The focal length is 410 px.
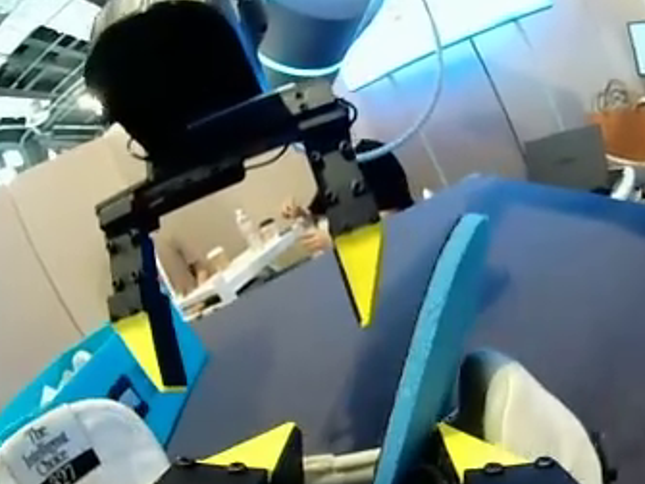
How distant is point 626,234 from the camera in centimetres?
33.5

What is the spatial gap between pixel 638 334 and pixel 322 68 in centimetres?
34.2

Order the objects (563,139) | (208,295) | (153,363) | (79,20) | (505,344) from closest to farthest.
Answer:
(153,363)
(505,344)
(563,139)
(208,295)
(79,20)

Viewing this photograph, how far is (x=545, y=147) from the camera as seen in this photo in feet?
4.343

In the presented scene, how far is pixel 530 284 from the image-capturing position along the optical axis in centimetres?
36.1

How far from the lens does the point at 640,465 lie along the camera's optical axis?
13.4 cm

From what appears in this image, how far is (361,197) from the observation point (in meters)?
0.163

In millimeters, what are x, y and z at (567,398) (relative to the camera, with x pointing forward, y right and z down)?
(209, 153, 97)

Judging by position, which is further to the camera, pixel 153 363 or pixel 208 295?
pixel 208 295

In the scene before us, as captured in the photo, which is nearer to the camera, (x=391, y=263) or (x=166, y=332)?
(x=166, y=332)

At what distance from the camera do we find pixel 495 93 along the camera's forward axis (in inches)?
74.45

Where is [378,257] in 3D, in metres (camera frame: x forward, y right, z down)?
(0.155, 0.021, 0.006)

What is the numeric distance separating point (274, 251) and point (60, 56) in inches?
257.43

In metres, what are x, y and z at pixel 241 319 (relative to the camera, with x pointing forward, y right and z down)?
(0.782, -0.161, 0.149)

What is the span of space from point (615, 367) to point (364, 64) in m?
1.799

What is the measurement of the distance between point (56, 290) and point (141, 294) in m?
2.443

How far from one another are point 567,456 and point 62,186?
277.0 cm

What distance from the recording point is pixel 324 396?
0.370 m

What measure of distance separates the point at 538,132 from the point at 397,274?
1809mm

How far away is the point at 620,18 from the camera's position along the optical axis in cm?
171.6

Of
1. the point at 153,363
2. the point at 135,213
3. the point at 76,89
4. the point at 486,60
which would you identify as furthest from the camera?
the point at 76,89

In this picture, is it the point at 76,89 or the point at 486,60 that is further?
the point at 76,89

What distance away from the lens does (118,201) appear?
188mm
